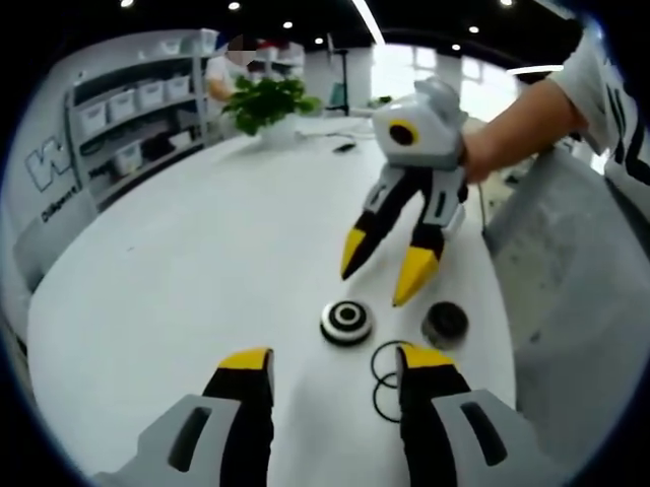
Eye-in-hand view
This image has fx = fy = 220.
Query: Say how far the surface at 508,237 is from the surface at 269,191.
Result: 43.1 cm.
Query: Please report the distance between the lens and the surface at 239,252.
Result: 26.6 cm.
Query: Compared with the surface at 311,312, is the surface at 323,92 farther from the camera?
Result: Yep.
Query: The surface at 491,380 closer than 5.6 cm to the lens?
Result: Nope.
Query: The surface at 175,342 or the surface at 269,191, farther from camera?
Result: The surface at 269,191.
Query: The surface at 175,342 is how far from the surface at 323,92?
Result: 482.5 cm.
Query: For this image, determine the depth of the surface at 508,237.
Result: 23.9 cm.
